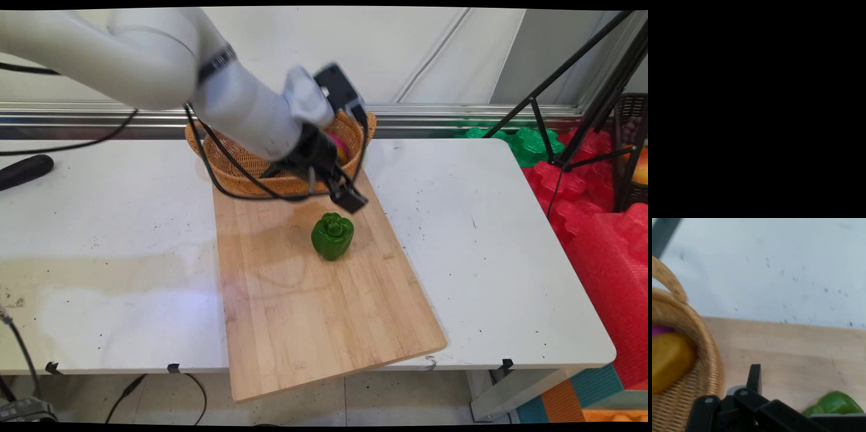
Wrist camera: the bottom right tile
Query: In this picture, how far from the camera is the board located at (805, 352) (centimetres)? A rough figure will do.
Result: 37
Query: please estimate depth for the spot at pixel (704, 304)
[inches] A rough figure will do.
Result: 17
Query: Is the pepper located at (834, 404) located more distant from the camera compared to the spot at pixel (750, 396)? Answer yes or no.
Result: Yes
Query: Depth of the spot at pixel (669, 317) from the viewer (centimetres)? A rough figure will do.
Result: 39
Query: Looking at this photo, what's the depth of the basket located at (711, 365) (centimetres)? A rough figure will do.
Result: 32
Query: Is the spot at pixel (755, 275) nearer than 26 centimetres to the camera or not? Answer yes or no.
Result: No
